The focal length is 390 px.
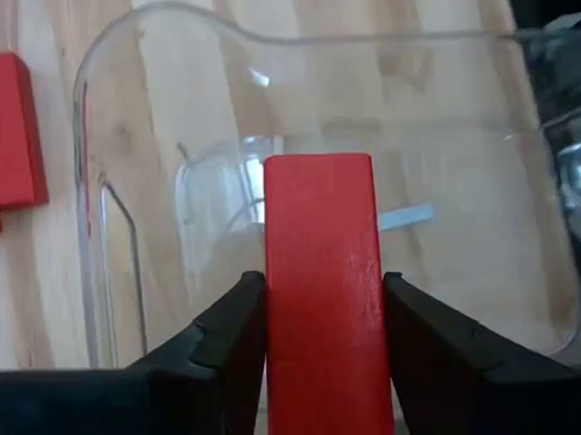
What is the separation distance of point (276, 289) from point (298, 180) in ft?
0.095

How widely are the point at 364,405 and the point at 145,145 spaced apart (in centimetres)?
17.5

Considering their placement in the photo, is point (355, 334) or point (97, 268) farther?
point (97, 268)

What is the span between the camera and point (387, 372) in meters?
0.092

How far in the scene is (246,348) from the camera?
0.241 ft

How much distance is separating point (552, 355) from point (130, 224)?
10.12 inches

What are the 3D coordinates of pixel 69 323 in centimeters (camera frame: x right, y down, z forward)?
(-11.3, 5.4, 19.8)

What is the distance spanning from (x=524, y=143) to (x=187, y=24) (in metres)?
0.215

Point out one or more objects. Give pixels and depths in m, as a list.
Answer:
- red block [318, 278]: 0.097 m

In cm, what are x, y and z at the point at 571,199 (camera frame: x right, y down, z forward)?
(17.4, -1.1, 24.1)

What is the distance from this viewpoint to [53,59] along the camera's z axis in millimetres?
208

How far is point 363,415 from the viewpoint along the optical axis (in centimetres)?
8.8

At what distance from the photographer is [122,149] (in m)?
0.209

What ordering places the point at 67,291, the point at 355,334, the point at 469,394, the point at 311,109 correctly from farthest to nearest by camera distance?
the point at 311,109 > the point at 67,291 > the point at 355,334 > the point at 469,394

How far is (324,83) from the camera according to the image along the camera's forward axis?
0.750 feet

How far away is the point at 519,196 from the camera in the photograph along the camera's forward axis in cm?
24.0

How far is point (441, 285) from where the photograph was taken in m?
0.228

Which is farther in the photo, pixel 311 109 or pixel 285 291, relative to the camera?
pixel 311 109
